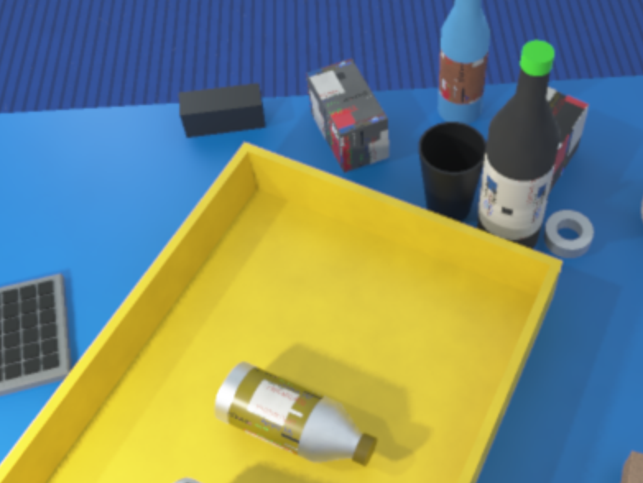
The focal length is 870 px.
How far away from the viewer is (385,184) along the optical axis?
1.098 metres

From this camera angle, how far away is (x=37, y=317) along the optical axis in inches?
39.83

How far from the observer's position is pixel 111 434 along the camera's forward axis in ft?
3.088

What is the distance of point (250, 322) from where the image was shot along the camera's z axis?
1000 millimetres

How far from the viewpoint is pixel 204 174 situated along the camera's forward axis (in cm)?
112.8

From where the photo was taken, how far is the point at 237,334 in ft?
3.260

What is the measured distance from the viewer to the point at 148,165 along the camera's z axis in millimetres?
1144

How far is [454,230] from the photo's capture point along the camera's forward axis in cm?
96.5

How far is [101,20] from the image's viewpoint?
7.819 ft
